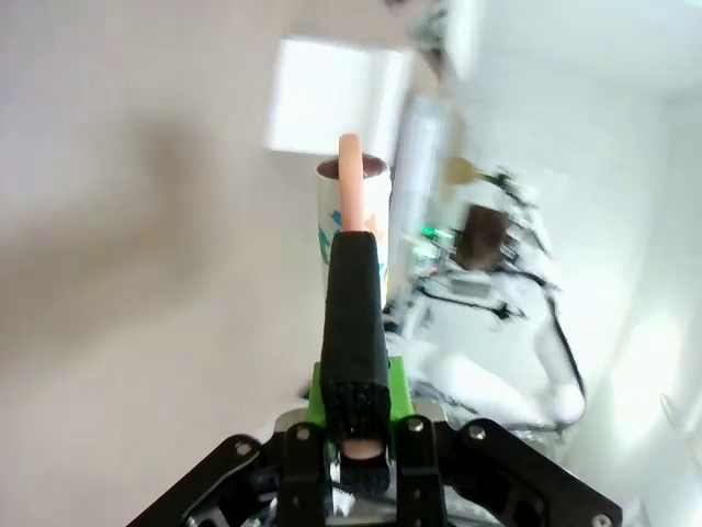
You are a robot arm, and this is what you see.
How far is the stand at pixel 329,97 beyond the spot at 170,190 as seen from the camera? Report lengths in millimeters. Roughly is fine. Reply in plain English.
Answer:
Around 90 mm deeper.
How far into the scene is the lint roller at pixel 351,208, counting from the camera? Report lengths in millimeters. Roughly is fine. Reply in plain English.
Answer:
Close to 181 mm.
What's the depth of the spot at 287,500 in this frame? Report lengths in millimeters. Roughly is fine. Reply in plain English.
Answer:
About 82 mm.
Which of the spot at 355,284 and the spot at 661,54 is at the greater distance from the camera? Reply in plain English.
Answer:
It would be the spot at 661,54.
